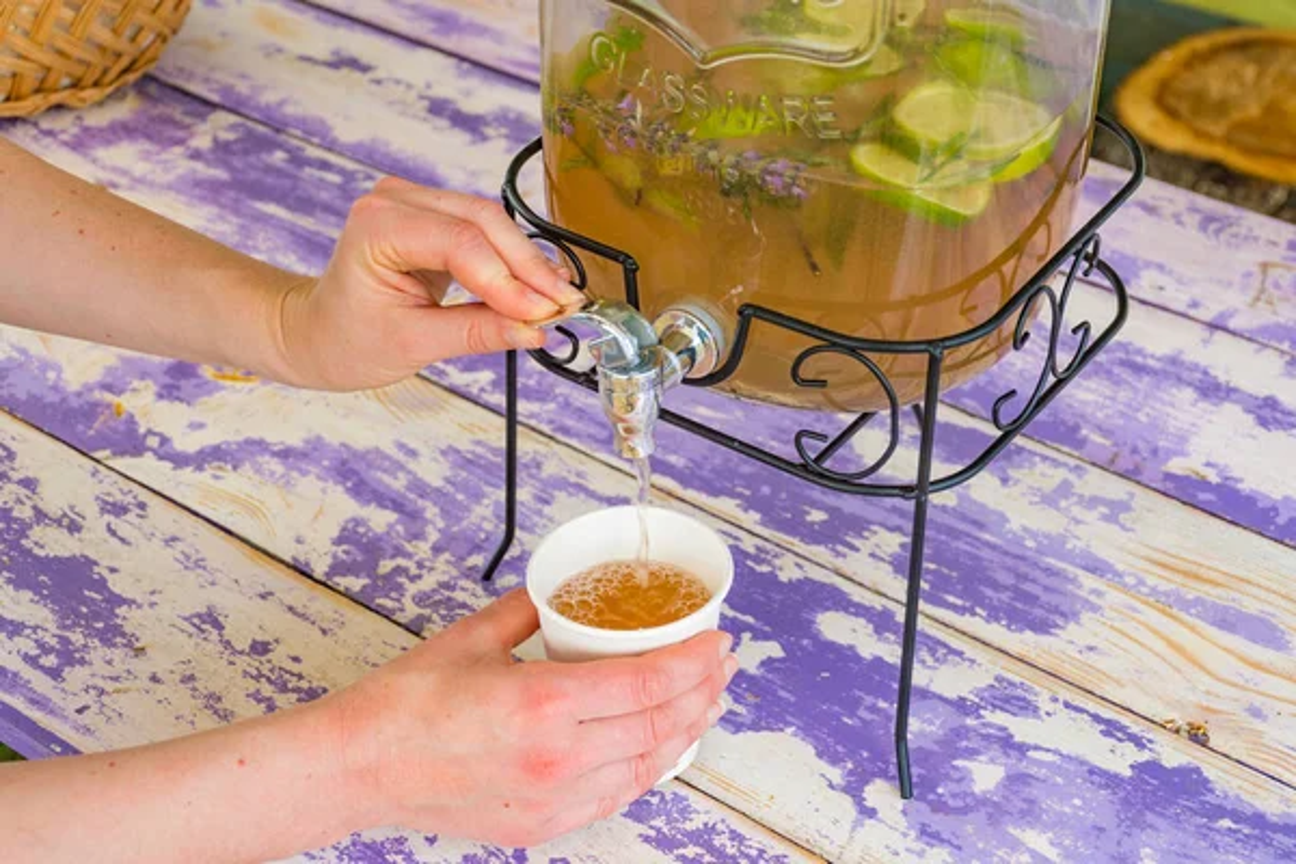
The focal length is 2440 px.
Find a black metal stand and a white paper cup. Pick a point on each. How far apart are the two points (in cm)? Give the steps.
Black metal stand: at (860, 351), depth ≈ 87.7 cm
White paper cup: at (623, 547), depth ≈ 94.4 cm
Offset in the image plane ≈ 11.4 cm
Depth offset = 94.4 − 87.7 = 6.7 cm
Distance = √(offset in the image plane² + depth offset²) = √(11.4² + 6.7²) = 13.2 cm
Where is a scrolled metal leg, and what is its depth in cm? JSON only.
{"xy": [914, 575], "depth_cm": 92.6}
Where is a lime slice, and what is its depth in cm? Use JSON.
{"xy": [914, 191], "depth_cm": 85.2}
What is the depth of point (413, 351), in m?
0.940
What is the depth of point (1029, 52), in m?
0.859
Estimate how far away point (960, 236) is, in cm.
87.1
